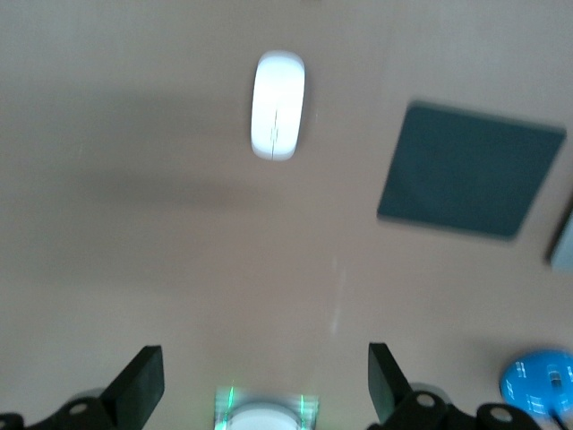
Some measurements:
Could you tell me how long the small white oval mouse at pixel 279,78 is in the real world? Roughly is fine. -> 127mm
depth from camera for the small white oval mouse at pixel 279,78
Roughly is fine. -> 393mm
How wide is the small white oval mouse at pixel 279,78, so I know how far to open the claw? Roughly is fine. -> 57mm
